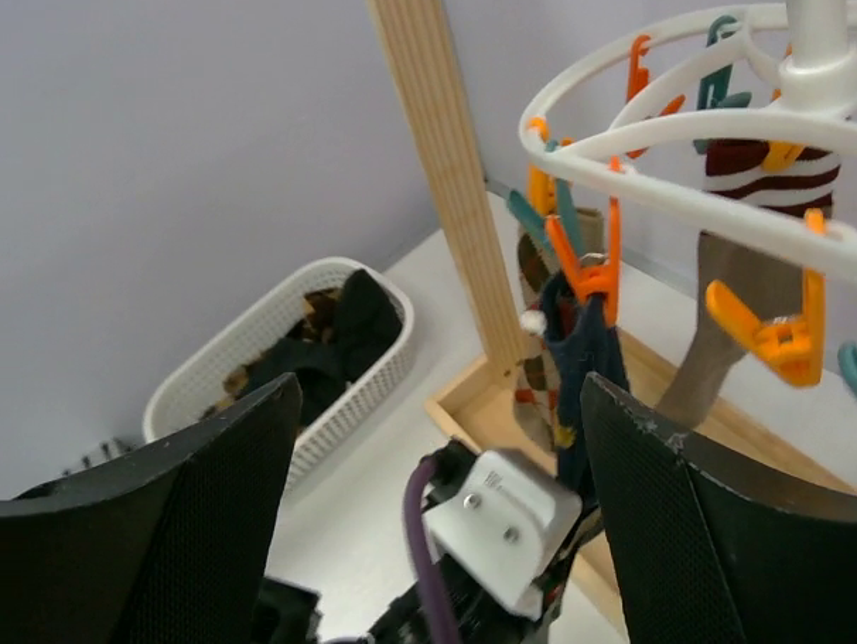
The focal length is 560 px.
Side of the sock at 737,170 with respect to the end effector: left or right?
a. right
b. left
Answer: a. right
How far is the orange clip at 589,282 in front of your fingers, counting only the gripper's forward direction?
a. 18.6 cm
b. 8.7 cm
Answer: b. 8.7 cm
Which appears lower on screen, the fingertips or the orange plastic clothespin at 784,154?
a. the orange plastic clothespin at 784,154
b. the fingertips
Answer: b. the fingertips
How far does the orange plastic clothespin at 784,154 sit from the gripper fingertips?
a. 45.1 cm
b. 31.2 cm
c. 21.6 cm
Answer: c. 21.6 cm
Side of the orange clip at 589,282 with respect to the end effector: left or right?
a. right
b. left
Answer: a. right
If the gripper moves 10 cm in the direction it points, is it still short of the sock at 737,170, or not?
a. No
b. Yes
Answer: b. Yes
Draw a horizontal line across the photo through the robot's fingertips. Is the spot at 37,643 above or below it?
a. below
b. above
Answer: a. below
